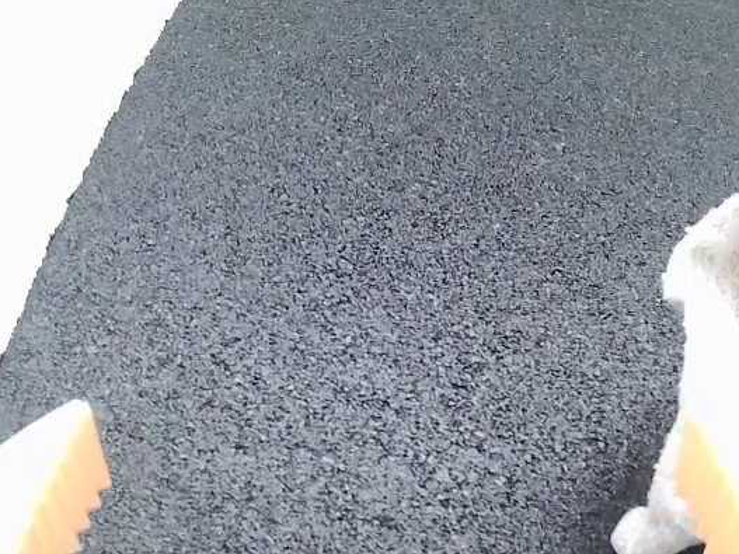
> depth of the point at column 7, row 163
292 mm
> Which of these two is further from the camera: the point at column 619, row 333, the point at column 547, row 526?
The point at column 619, row 333
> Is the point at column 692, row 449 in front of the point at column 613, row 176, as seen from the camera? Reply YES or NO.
YES
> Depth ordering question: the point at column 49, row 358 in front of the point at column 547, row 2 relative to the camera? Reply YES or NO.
YES
